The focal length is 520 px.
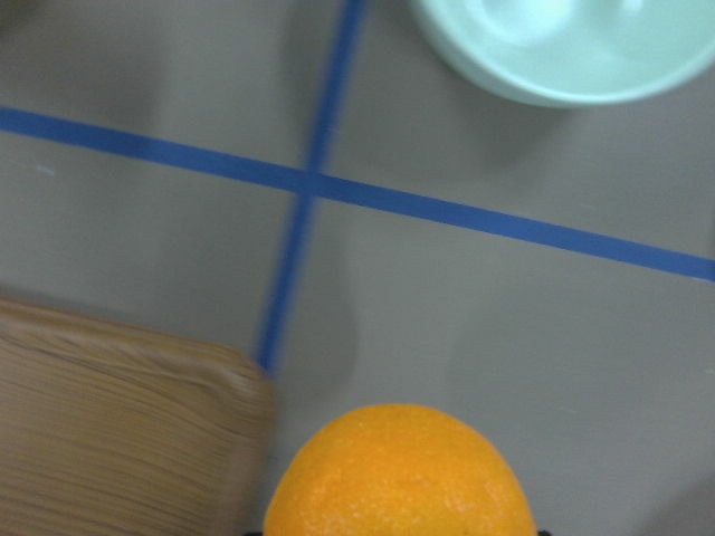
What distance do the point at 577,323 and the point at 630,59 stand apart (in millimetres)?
114

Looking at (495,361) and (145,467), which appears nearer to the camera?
(145,467)

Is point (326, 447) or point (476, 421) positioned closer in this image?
point (326, 447)

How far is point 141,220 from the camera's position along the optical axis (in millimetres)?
220

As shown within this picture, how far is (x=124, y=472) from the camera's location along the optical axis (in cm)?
21.0

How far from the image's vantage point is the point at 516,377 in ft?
0.782

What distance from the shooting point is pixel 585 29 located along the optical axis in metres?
0.212

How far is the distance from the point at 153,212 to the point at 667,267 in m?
0.234

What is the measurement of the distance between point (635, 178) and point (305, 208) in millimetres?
152

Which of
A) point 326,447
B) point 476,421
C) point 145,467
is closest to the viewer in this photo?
point 326,447

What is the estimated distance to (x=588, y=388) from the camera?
242mm

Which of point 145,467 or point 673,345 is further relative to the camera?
point 673,345

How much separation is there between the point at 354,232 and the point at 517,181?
78 mm

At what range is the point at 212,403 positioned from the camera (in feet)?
0.698

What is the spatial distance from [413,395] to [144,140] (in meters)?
0.161

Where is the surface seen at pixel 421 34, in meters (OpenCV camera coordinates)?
(0.028, -0.104, 0.227)

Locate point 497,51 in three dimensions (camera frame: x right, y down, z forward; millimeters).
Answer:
(59, -92, 218)

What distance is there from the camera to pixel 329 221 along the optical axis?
22.8 centimetres

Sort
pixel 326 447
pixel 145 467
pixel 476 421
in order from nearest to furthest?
pixel 326 447
pixel 145 467
pixel 476 421

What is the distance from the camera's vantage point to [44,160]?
21.5 cm

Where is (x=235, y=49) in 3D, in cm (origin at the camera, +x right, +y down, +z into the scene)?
(-5.2, -9.4, 22.1)

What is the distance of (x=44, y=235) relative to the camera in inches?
8.51

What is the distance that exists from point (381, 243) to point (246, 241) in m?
0.059
